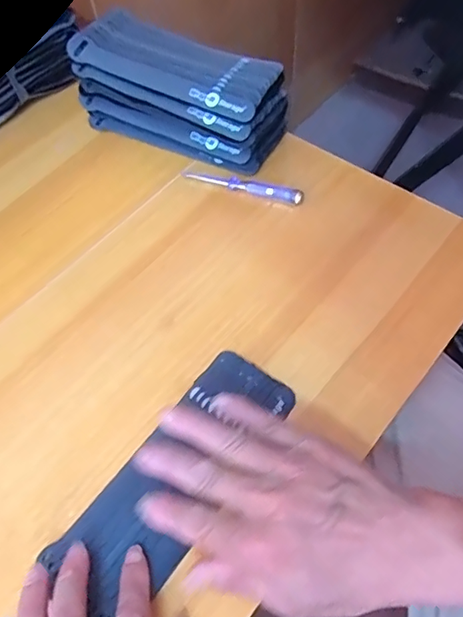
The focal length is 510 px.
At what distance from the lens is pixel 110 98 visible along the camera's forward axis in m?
0.508

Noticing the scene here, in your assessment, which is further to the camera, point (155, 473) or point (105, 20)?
point (105, 20)

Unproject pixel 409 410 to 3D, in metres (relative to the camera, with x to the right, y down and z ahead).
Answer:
(0.140, 0.080, 0.399)

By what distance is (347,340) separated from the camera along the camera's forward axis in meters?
0.414

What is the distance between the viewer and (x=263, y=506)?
0.274 m

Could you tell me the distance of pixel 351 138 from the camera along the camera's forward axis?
53.64 inches

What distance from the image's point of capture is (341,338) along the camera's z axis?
41.5cm

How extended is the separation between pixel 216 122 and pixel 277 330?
0.657 ft

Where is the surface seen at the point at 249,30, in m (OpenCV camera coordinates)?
(0.036, -0.539, 0.988)

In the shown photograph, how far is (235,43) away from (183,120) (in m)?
0.625

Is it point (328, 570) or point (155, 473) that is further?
point (155, 473)

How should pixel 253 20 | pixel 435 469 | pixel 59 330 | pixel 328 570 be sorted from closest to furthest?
1. pixel 328 570
2. pixel 435 469
3. pixel 59 330
4. pixel 253 20

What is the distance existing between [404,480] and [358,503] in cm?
12.9

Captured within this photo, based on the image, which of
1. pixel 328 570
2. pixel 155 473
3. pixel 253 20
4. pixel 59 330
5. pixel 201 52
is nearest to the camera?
pixel 328 570

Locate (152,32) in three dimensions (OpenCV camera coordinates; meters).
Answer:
(-0.078, -0.272, 0.502)

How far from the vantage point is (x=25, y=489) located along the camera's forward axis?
0.367m

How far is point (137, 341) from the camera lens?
41.2cm

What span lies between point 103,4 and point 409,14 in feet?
2.816

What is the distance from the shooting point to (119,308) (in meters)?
0.431

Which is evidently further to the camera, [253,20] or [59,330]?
[253,20]

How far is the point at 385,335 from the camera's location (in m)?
0.414

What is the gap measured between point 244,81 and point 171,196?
0.124 meters

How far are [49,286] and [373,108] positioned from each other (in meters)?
1.107
